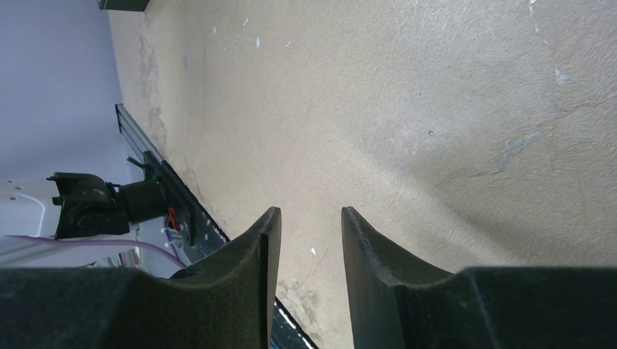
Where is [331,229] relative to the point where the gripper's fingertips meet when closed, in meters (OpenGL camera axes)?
(0.014, -0.020, -0.075)

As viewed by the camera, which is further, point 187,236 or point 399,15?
point 187,236

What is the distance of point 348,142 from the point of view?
0.191 metres

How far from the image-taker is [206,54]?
0.302 metres

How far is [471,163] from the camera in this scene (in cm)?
13.8

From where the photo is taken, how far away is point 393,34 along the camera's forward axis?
0.494 feet

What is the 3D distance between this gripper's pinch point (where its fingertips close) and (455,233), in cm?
7.1

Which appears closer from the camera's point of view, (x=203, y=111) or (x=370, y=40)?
(x=370, y=40)

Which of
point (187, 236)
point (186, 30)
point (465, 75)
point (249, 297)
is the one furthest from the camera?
point (187, 236)

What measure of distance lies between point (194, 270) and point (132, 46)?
0.534m

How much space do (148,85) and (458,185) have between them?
18.68 inches

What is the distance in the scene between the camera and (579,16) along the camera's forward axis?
0.329 feet

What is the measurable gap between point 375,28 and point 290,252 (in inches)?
7.51

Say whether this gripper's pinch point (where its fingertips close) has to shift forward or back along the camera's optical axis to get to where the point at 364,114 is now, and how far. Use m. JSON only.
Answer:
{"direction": "forward", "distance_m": 0.027}

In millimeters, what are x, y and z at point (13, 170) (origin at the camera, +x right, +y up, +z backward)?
(-572, 18, -593)

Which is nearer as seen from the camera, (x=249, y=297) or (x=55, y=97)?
(x=249, y=297)

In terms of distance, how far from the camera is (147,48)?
0.430 meters

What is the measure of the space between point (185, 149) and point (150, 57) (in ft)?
0.464

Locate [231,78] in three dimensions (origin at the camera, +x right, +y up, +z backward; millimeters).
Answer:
(-73, 89, -278)

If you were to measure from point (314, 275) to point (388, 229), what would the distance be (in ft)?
0.318

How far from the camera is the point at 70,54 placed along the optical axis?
557mm

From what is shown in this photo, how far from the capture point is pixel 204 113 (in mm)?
339

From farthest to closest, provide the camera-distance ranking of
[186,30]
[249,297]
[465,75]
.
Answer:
[186,30], [465,75], [249,297]

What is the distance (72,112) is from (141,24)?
30.7cm

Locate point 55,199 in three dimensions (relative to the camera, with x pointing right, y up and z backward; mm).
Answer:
(-318, -24, -384)

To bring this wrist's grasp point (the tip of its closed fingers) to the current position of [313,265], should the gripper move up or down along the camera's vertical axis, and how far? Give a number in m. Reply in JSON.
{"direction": "down", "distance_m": 0.053}

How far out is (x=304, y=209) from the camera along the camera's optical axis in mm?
243
